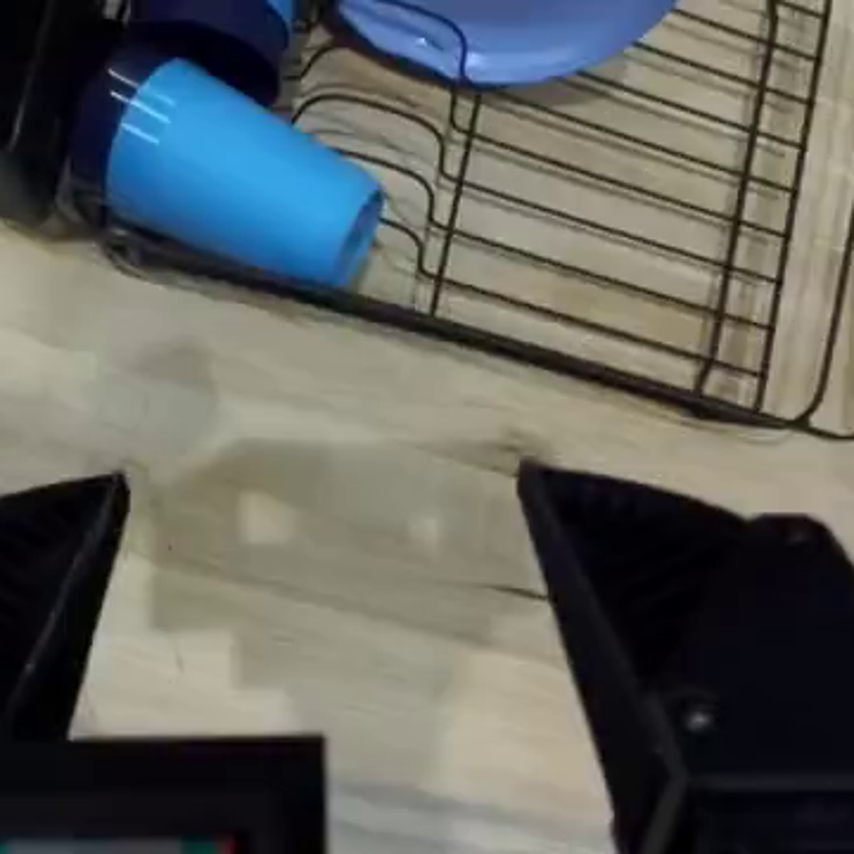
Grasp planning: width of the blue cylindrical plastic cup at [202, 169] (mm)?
About 64 millimetres
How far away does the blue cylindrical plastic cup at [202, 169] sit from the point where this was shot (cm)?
About 35.3 centimetres
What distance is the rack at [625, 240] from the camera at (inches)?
About 19.0 inches
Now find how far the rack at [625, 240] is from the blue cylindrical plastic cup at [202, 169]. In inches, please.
About 10.0 inches
